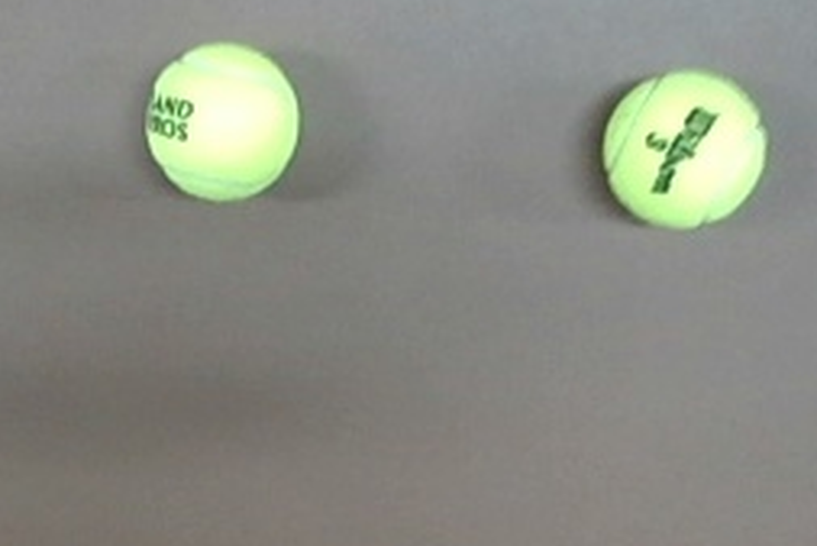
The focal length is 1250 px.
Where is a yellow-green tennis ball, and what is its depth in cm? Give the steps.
Position in the image: (227, 117)
Opposite edges: (222, 43), (222, 198)
Size in pixels = 198 − 43 = 155 px
Physical size ≈ 6.7 cm
Depth = focal length × physical size ÷ size in pixels = 1250 × 6.7 ÷ 155 = 54.0 cm
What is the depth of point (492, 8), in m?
0.570
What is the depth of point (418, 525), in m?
0.627
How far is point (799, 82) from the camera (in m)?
0.572
